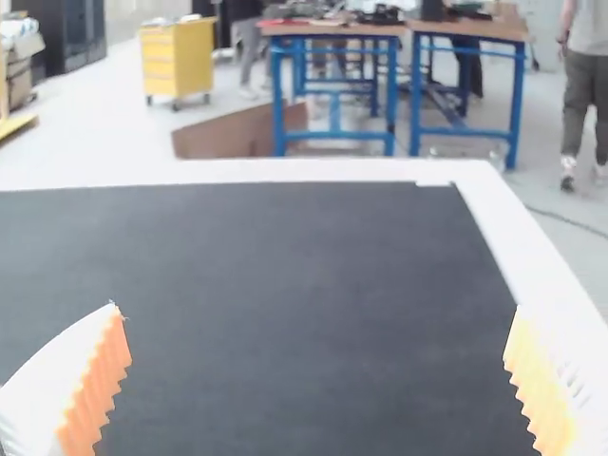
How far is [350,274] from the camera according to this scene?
2.266ft

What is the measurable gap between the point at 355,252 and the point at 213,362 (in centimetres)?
29.1

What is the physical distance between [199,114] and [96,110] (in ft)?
4.963

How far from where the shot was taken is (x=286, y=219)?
840 millimetres

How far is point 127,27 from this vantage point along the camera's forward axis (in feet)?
26.977

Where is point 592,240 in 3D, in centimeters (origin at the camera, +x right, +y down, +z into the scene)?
(161.2, 0.8, 260.0)

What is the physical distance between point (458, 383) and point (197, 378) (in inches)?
10.41

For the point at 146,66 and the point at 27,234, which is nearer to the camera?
the point at 27,234

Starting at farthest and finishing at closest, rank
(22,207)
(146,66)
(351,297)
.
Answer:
(146,66)
(22,207)
(351,297)

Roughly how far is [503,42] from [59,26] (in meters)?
6.680

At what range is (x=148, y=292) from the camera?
651 millimetres

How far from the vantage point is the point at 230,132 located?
3.393 m

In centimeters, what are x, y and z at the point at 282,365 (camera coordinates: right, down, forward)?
(-2.9, 12.9, 52.7)

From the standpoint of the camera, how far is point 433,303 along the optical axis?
62.3cm

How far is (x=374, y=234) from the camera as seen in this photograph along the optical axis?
31.09 inches

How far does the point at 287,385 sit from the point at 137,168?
77.8cm

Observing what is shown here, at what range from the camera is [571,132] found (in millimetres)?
3042

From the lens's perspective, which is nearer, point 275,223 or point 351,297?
point 351,297

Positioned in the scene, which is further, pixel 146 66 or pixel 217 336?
pixel 146 66

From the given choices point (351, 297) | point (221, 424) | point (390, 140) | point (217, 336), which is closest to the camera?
point (221, 424)

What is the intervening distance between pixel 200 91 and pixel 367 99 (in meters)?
1.811

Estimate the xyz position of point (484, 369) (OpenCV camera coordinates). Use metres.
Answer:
(0.182, 0.136, 0.508)

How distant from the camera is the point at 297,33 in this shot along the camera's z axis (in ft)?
9.672
